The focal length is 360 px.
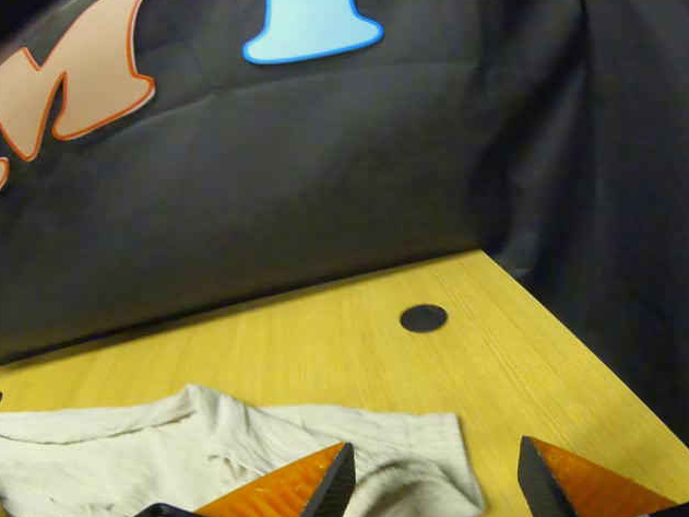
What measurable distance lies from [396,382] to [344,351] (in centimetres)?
7.7

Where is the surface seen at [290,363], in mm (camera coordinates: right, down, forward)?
(-62, 125, 362)

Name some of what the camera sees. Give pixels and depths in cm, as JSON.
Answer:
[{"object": "trousers", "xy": [167, 457], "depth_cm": 24.3}]

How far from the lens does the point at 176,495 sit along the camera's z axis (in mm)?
204

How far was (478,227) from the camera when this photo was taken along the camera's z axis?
482mm

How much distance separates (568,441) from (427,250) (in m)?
0.35

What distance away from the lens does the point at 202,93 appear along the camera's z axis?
295 millimetres

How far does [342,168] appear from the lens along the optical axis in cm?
38.6

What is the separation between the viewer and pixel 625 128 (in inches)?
14.11

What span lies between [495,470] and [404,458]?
0.233 ft

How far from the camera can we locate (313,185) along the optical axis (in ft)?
1.28

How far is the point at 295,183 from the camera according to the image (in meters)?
0.38

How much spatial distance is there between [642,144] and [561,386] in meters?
0.41

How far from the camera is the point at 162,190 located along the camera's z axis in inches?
13.56

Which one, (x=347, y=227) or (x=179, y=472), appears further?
(x=347, y=227)

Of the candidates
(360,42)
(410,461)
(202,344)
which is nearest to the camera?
(410,461)

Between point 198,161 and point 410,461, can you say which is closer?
point 410,461

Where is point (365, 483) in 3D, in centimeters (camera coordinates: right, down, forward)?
(0.4, 16.1, 18.1)
